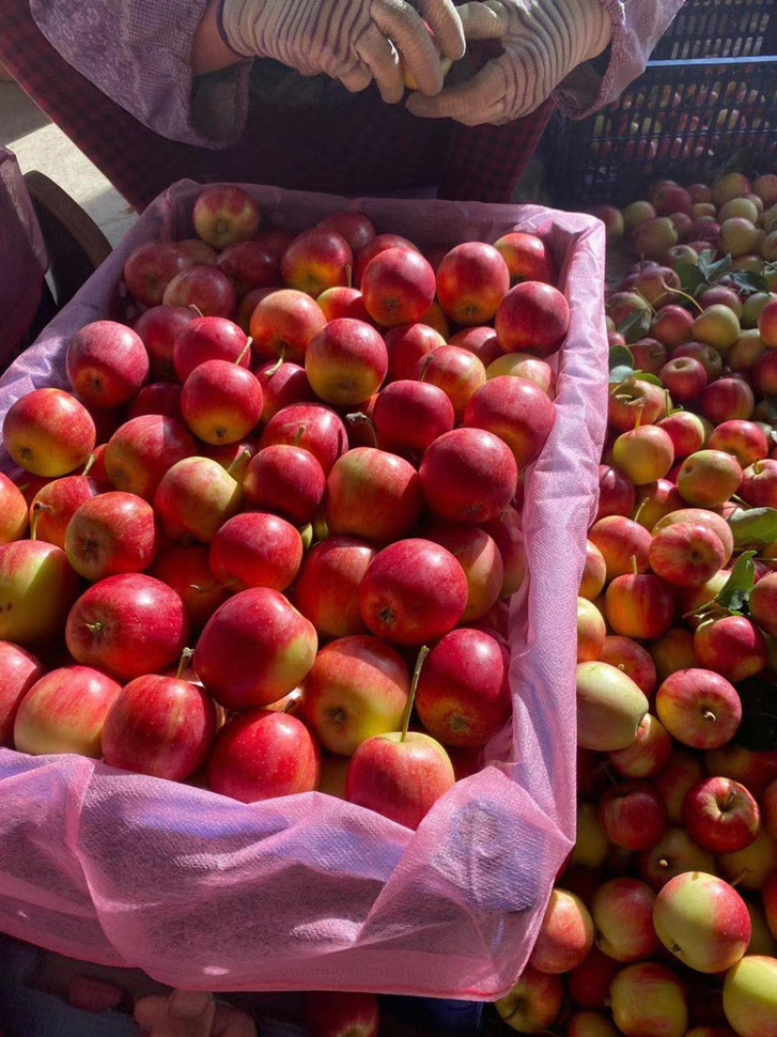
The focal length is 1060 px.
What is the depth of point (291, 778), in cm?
39.4
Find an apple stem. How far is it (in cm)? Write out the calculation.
Pixel: (414, 690)
Edge pixels: (401, 741), (423, 645)
Size in pixels = sqrt((423 - 401)**2 + (741 - 645)**2) = 98 px
Physical size ~ 3.7 cm
Distance from the camera = focal length * physical size / size in pixels = 1060 * 3.7 / 98 = 40.0 cm
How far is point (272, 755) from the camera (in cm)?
39.0
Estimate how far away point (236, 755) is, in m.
0.393
